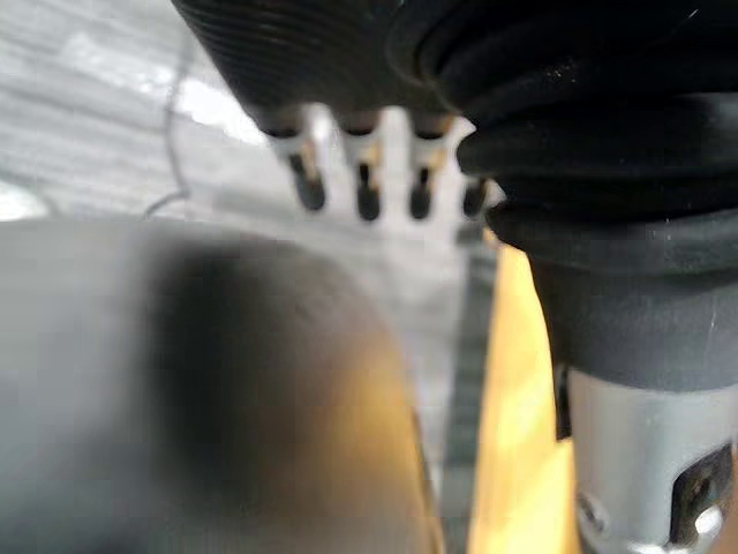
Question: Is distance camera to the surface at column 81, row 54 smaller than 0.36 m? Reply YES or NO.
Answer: NO

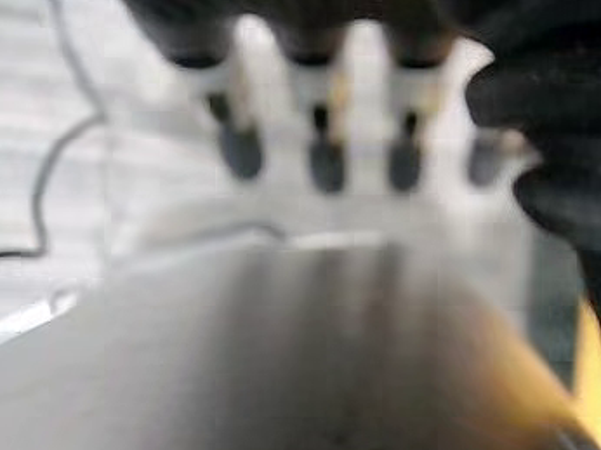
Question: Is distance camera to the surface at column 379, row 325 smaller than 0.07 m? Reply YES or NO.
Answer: NO

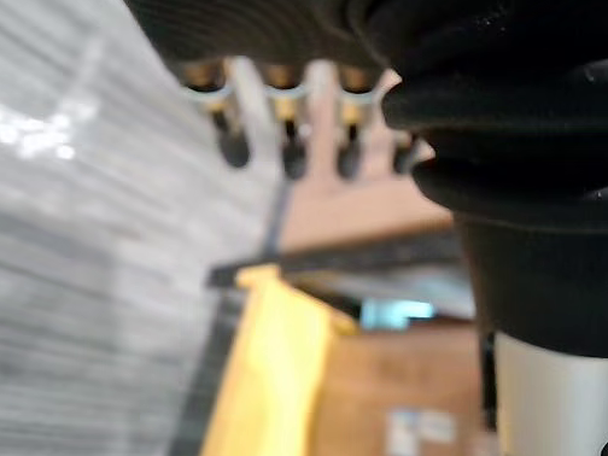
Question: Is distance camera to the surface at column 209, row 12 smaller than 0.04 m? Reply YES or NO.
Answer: NO

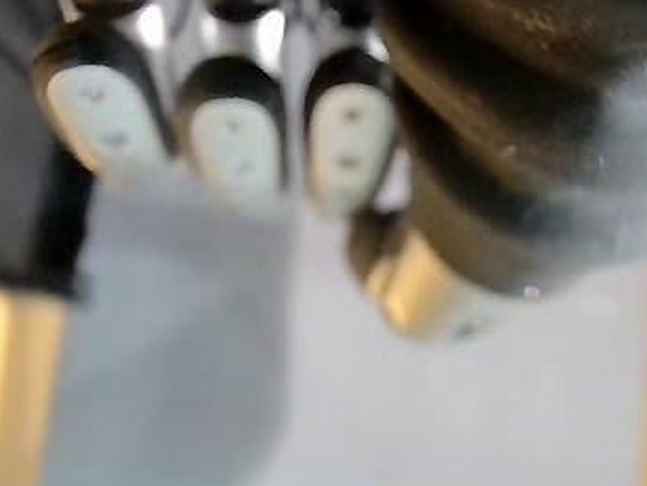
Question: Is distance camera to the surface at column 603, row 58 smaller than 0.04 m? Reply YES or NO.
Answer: NO

